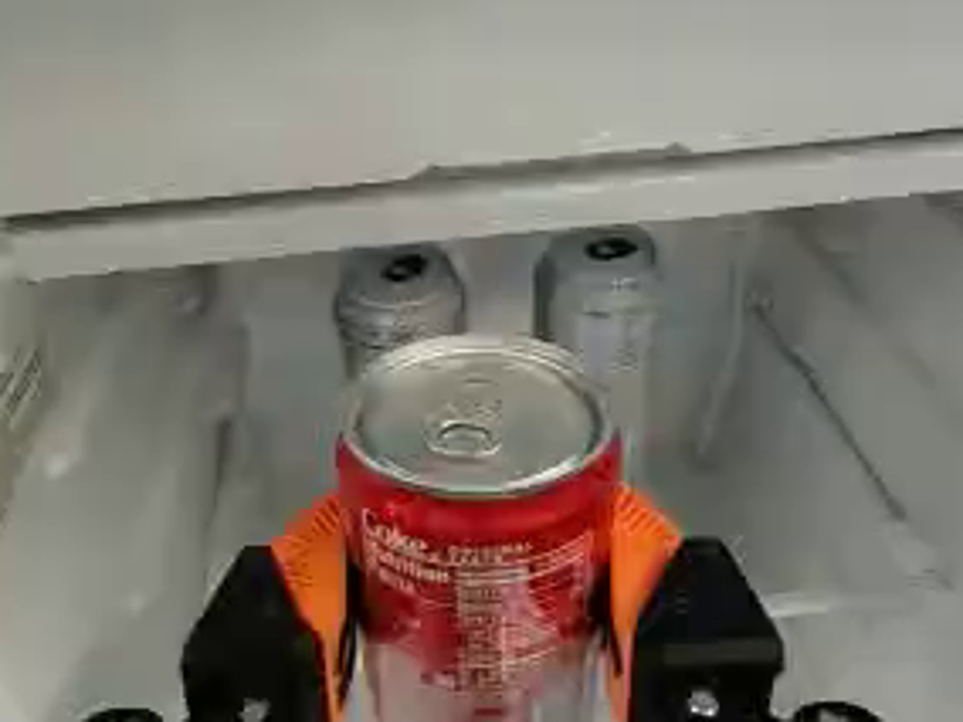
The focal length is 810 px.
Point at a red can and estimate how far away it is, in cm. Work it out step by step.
Location: (483, 449)
Edges: (364, 576), (598, 576)
Size in the image = 598 − 364 = 234 px
Real size ≈ 4.7 cm
Distance = focal length × real size / size in the image = 810 × 4.7 / 234 = 16.3 cm
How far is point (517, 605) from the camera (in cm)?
15.8
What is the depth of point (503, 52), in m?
0.21
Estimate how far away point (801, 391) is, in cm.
54.2
